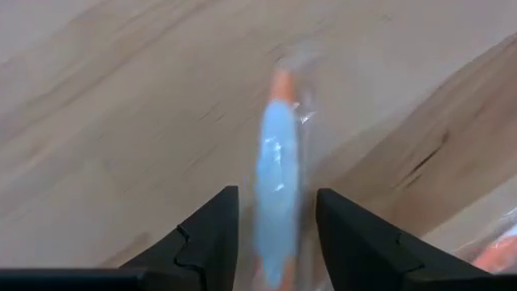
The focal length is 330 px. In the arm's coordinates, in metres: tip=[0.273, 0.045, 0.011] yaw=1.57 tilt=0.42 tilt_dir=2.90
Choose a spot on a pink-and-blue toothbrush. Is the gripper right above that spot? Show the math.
Pink-and-blue toothbrush: pixel (276, 181)
Spot straight below the gripper: (274, 204)
Offset right in the image: about 0.001 m
Offset up in the image: about 0.008 m
Image right, in the arm's axes = (cos(yaw), sin(yaw)) = (cos(1.57), sin(1.57)) = (0.001, 1.000)
Image up, in the arm's axes = (-sin(yaw), cos(yaw)) = (-1.000, 0.001)
Move = offset right * image right + offset up * image up = 0.001 * (0.001, 1.000) + 0.008 * (-1.000, 0.001) = (-0.008, 0.001) m
Goal = tip + move = (0.273, 0.045) + (-0.008, 0.001) = (0.265, 0.046) m
Distance to move = sqrt((-0.008)^2 + 0.001^2) = 0.008 m
Lined up (within 0.02 m)? 0.008 < 0.02, so yes
